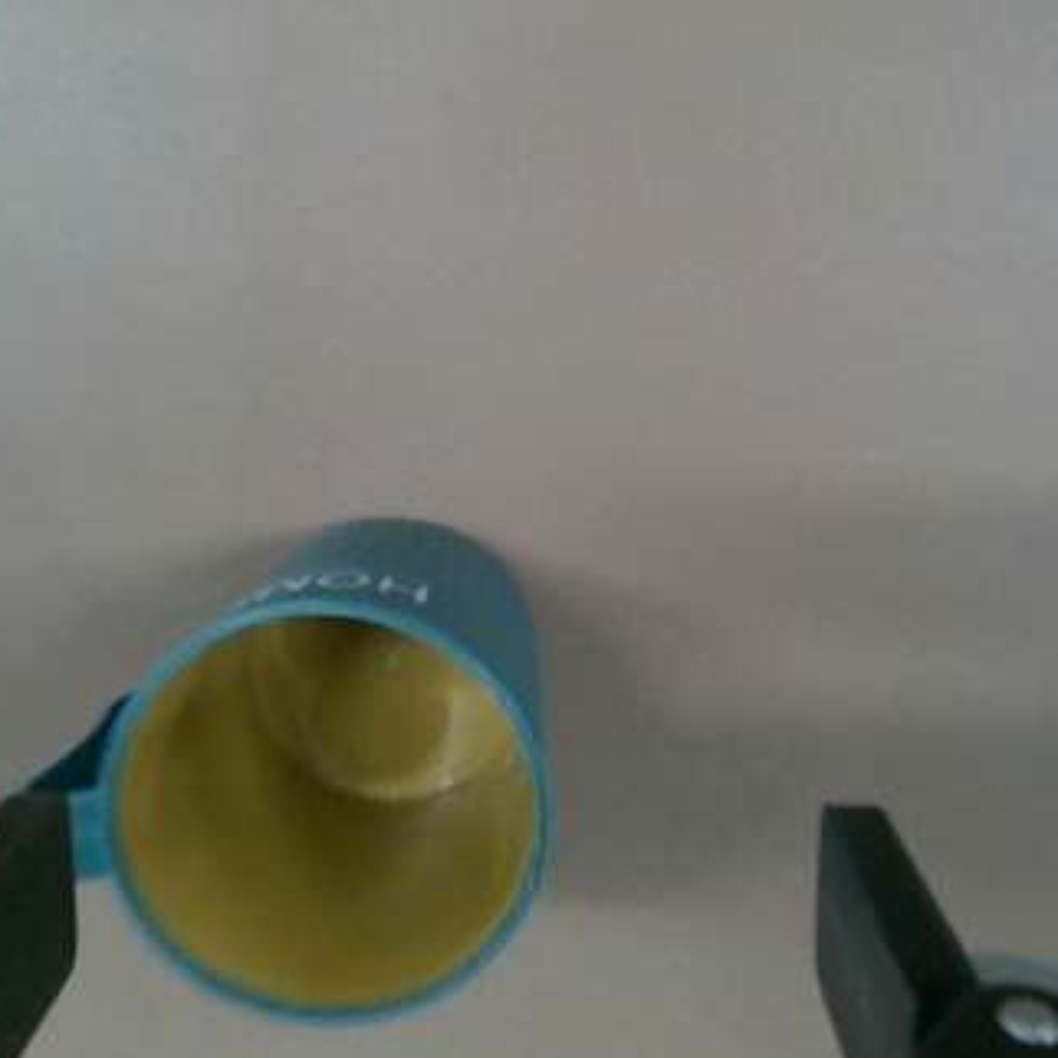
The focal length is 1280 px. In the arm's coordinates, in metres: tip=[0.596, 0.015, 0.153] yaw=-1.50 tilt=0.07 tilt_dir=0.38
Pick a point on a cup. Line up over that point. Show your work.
Cup: at (310, 806)
Spot straight below the gripper: (491, 652)
Error right in the picture ~ -0.050 m
Error up in the picture ~ -0.057 m
Picture right, in the arm's axes = (cos(yaw), sin(yaw)) = (cos(-1.50), sin(-1.50)) = (0.071, -0.997)
Picture up, in the arm's axes = (-sin(yaw), cos(yaw)) = (0.997, 0.071)
Move = error right * picture right + error up * picture up = -0.050 * (0.071, -0.997) + (-0.057) * (0.997, 0.071) = (-0.060, 0.046) m
New position = tip + move = (0.596, 0.015) + (-0.060, 0.046) = (0.536, 0.061) m
Length of the move = sqrt((-0.060)**2 + 0.046**2) = 0.076 m
Lined up before moving (within 0.02 m)? 0.076 >= 0.02, so no
